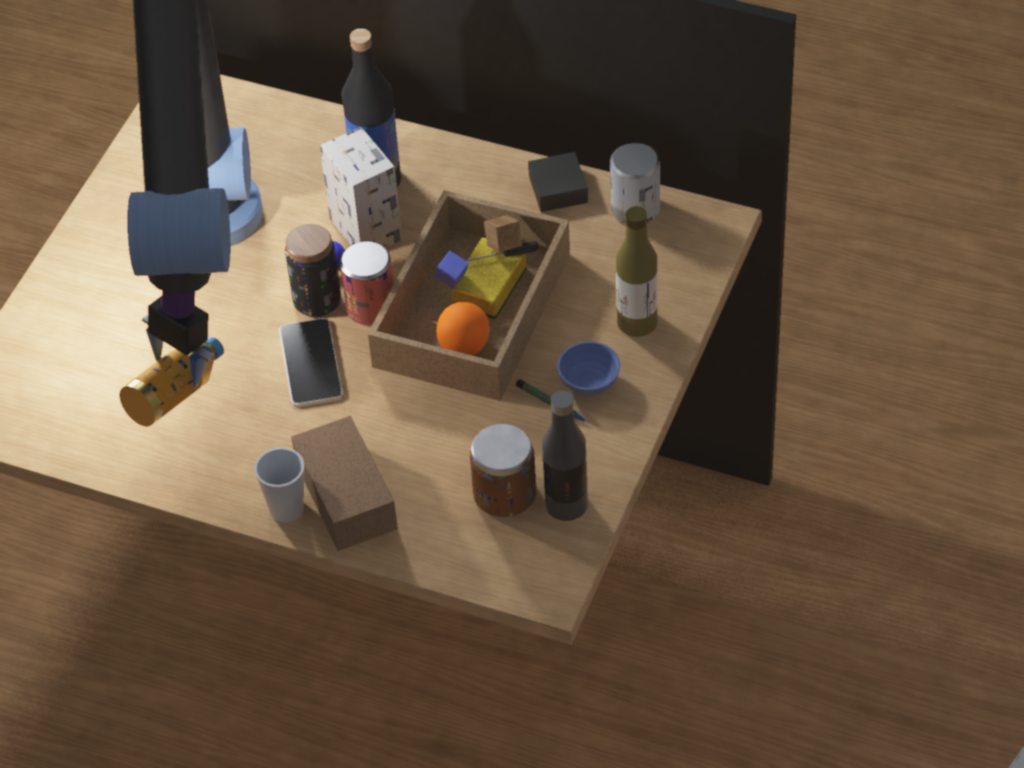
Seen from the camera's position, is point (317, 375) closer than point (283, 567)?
Yes

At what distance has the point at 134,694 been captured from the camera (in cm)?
455.1

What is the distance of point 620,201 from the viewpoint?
4.075 metres

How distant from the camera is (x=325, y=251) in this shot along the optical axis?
12.875 ft

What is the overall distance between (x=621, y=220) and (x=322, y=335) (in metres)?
0.493

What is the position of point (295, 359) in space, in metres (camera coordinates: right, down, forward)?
(-0.316, -0.036, 3.958)

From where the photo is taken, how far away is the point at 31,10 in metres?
5.645

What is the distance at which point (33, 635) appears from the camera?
4.636m

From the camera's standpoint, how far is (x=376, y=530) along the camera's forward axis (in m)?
3.745

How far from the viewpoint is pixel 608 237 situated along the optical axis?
4097mm

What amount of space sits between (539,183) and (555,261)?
0.176 m

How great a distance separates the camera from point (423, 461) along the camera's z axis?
3838mm

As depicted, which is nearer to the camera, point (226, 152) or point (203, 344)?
point (203, 344)

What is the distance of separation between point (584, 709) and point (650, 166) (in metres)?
0.982

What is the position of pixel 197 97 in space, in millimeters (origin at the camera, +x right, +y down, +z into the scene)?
(-409, -373, 3524)

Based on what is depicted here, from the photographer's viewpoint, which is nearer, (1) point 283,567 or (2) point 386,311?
(2) point 386,311

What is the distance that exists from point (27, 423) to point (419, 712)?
942mm

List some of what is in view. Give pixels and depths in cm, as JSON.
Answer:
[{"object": "cube", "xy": [503, 233], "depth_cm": 399.2}, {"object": "phone", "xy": [310, 362], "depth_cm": 395.3}]
